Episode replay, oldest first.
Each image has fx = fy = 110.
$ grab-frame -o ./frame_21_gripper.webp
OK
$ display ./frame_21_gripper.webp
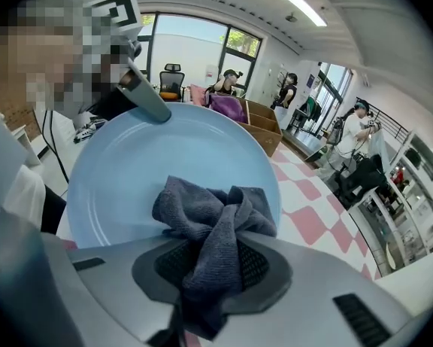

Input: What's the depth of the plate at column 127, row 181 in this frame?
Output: 127 mm.
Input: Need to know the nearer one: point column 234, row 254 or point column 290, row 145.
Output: Point column 234, row 254.
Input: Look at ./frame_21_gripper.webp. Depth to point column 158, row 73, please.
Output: 1940 mm.
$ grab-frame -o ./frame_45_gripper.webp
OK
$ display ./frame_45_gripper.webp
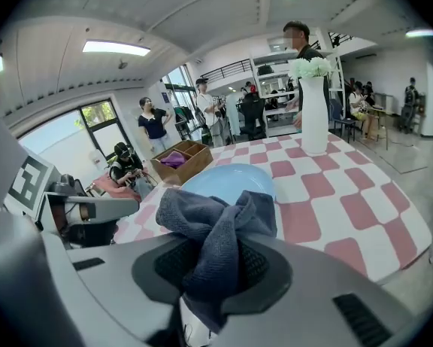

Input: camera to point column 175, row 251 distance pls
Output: 67 mm.
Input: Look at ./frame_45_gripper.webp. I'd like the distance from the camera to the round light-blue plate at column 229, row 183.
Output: 322 mm.
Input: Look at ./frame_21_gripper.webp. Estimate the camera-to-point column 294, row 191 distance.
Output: 224 mm.
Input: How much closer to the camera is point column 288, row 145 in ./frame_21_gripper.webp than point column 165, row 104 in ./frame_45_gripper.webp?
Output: 1096 mm.
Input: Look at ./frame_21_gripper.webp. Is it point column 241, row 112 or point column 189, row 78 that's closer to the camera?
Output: Point column 241, row 112.
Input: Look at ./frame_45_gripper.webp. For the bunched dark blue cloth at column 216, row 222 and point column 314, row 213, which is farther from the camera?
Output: Point column 314, row 213.
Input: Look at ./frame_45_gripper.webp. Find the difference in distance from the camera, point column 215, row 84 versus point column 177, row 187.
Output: 5243 mm.
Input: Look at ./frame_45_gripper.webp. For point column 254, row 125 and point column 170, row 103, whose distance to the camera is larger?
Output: Point column 170, row 103.
